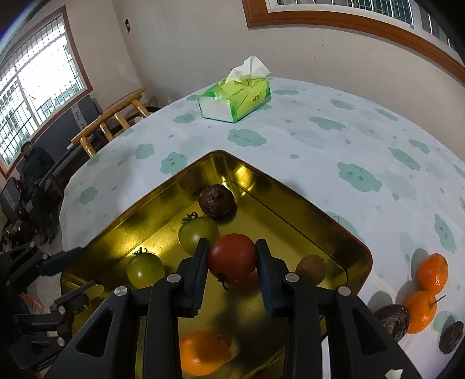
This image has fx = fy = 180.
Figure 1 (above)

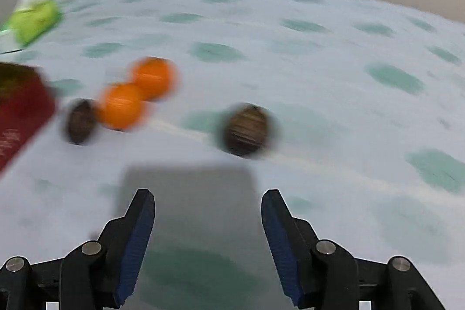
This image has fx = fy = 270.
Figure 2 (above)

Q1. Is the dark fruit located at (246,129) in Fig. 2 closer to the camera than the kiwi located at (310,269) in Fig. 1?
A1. nope

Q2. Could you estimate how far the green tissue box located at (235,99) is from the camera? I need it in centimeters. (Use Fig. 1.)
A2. 28.4

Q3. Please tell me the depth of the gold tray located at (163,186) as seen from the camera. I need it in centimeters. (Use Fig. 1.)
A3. 16.4

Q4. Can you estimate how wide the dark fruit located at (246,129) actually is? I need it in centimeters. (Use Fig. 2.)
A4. 3.0

